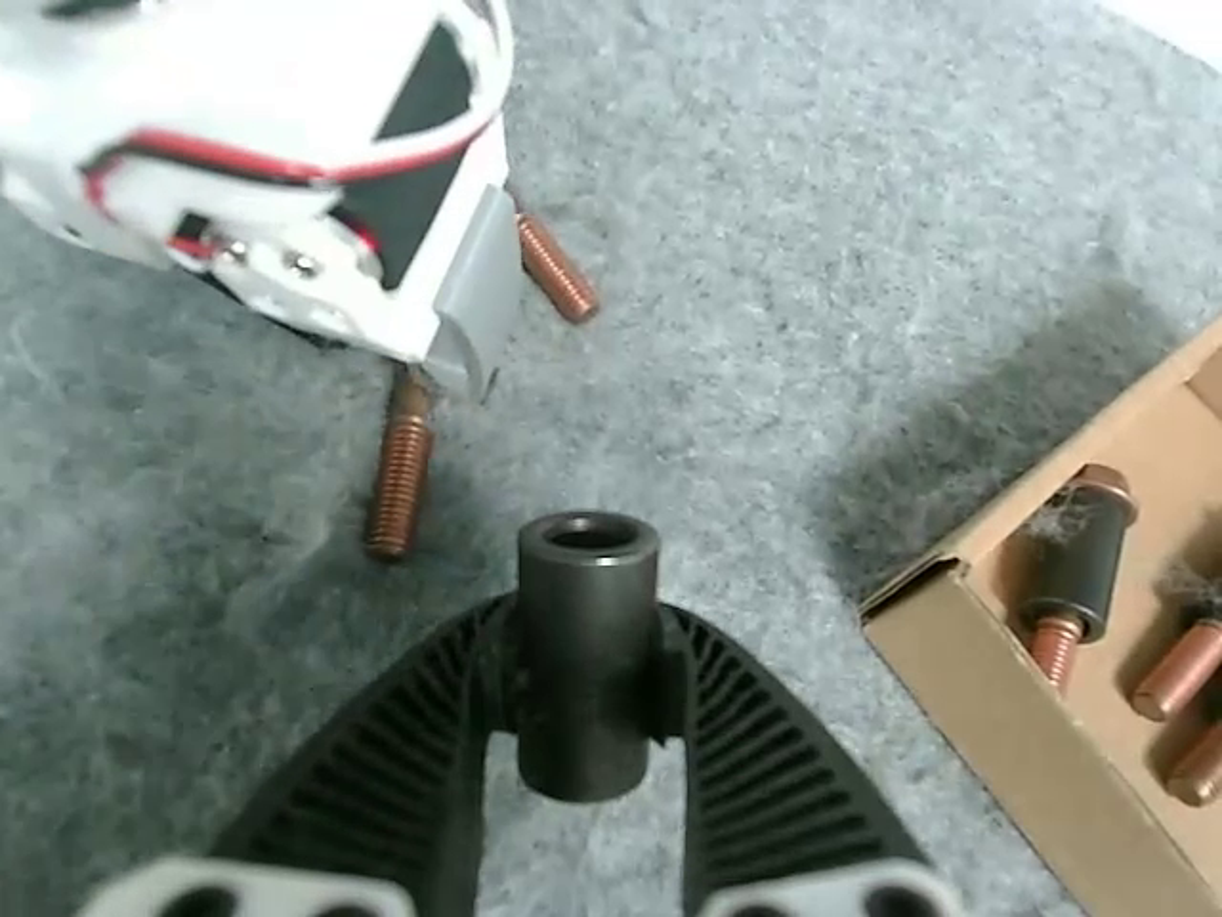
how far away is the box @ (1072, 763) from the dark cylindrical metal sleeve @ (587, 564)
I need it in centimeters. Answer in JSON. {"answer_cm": 11.0}
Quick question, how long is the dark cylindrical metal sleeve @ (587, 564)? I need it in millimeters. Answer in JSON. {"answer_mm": 39}
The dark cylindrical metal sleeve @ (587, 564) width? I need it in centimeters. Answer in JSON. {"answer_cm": 1.8}
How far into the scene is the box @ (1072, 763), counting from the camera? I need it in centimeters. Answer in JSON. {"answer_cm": 16.0}
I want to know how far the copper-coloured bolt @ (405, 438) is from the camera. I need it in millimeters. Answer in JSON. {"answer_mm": 179}
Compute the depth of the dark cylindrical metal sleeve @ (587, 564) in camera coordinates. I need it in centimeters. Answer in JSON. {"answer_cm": 10.8}
